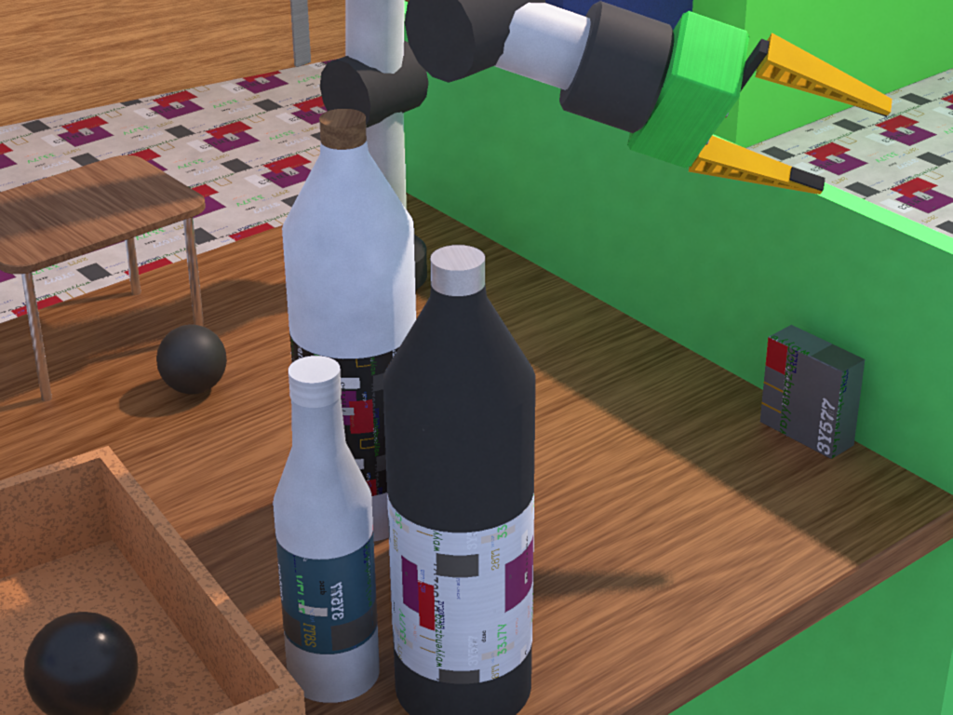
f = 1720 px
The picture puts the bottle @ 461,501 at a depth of 982 mm.
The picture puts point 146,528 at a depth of 1150 mm.
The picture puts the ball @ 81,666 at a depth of 1038 mm.
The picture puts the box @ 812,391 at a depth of 1315 mm.
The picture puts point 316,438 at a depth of 1010 mm.
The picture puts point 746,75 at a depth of 1105 mm.
